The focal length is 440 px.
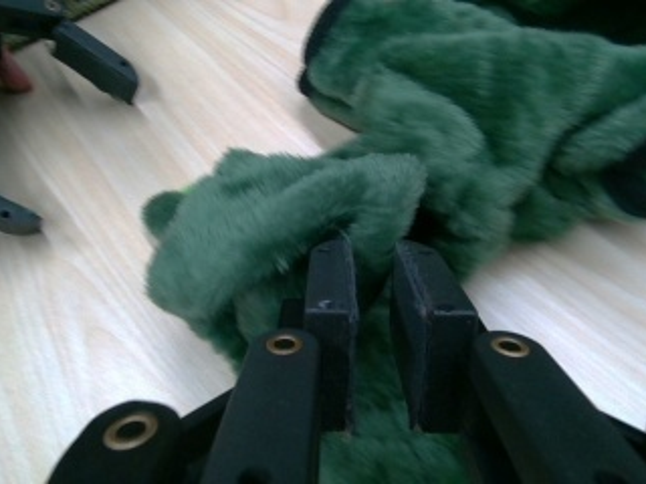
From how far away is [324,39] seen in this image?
0.182 m

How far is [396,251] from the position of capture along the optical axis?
0.314 ft

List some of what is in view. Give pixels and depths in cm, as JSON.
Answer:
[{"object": "green plush garment", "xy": [505, 130], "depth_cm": 14.0}]

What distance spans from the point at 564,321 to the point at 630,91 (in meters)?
0.076

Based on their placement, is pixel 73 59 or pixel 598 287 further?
pixel 73 59

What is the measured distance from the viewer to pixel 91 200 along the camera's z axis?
0.664 feet

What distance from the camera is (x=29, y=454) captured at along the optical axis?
0.151 metres

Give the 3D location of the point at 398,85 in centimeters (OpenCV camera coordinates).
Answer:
(2.7, -5.5, 15.4)

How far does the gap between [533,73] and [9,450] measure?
216 millimetres

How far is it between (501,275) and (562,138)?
0.171ft

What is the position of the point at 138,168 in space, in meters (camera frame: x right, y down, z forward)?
(-0.087, -0.035, 0.208)

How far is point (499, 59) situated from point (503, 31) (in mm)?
14

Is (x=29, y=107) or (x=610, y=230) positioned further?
(x=29, y=107)

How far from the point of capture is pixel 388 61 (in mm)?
161

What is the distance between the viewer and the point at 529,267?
161 mm

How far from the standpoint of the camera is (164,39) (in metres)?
0.254

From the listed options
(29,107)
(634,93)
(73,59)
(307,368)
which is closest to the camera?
(307,368)

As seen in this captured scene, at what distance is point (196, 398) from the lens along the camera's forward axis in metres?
0.153
